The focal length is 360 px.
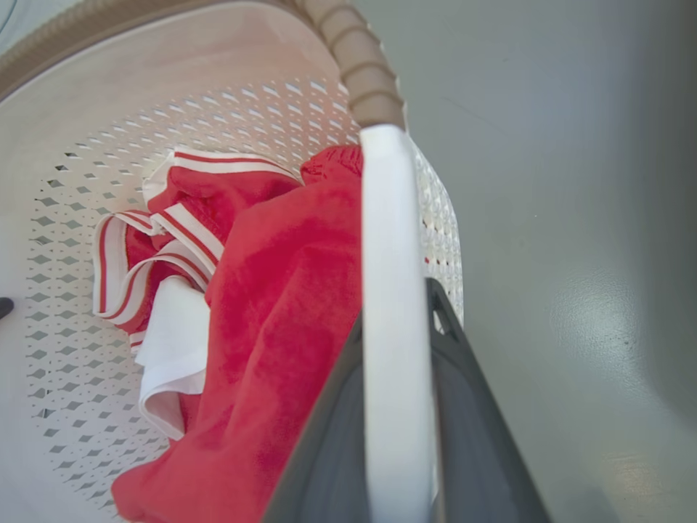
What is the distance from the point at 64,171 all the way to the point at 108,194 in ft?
0.085

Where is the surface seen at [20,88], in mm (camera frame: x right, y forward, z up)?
(-146, 167, 77)

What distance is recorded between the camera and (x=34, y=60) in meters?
0.155

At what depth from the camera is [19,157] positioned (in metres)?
0.201

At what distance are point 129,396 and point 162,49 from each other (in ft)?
0.773

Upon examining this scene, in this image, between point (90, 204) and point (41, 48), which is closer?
point (41, 48)

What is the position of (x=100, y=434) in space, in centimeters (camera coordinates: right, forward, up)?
(-16.0, 24.4, -11.3)

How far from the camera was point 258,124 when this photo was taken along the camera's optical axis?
0.629ft

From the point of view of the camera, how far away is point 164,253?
0.768ft

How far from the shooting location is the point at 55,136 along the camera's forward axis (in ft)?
0.658

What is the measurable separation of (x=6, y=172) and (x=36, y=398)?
0.133m

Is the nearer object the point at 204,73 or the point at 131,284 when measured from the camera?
the point at 204,73

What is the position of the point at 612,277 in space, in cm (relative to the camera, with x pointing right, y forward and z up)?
(17.9, 21.8, -1.1)

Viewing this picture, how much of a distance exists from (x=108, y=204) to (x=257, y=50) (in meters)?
0.162

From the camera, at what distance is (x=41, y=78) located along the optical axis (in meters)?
0.163

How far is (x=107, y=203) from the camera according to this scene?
24.4cm

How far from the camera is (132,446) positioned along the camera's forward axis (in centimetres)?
25.4

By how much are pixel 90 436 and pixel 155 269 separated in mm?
113

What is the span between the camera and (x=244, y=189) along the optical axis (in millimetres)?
207

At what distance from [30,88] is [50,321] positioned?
141 mm
